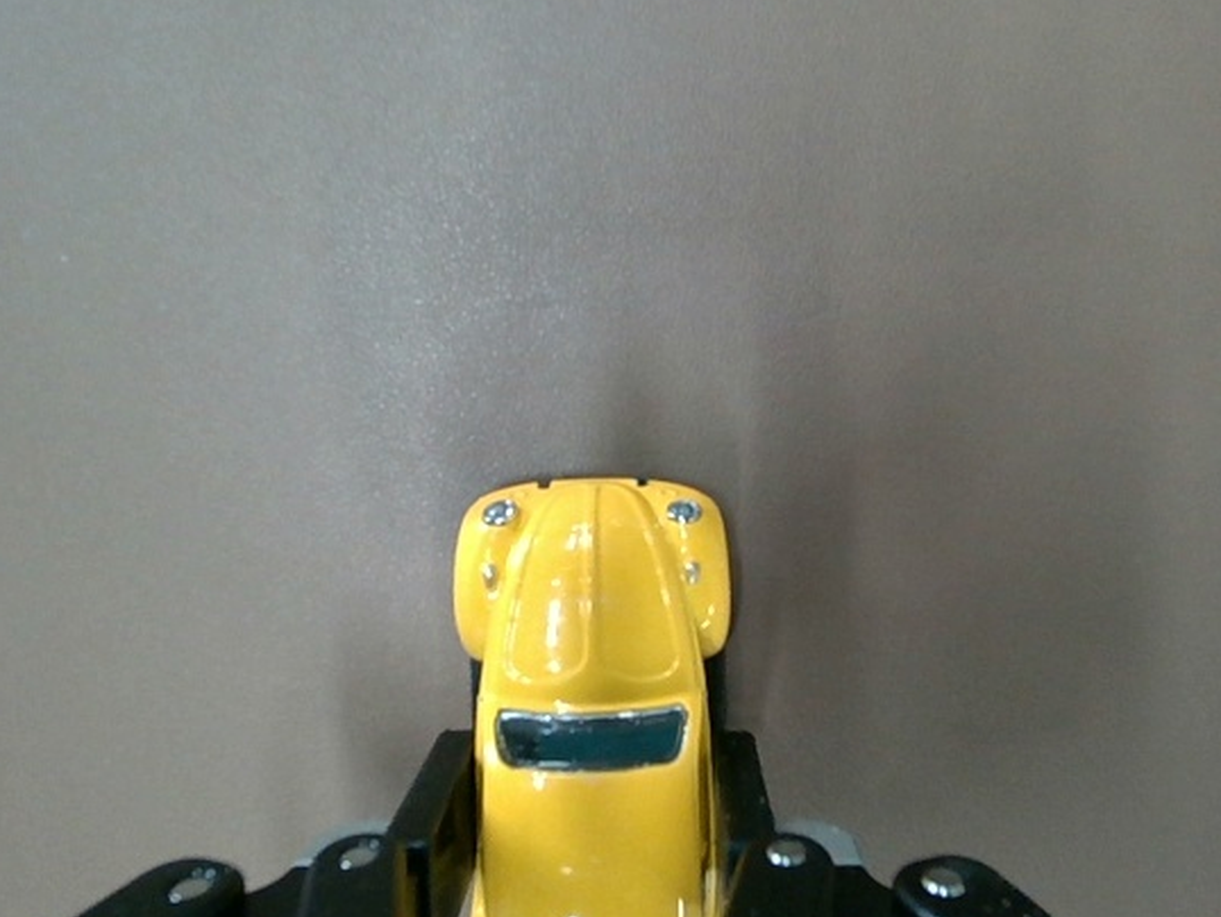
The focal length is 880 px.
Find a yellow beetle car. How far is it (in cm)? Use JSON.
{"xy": [588, 577], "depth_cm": 14.0}
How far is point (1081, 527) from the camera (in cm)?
16.2
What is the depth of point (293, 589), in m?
0.16
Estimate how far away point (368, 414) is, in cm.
16.2
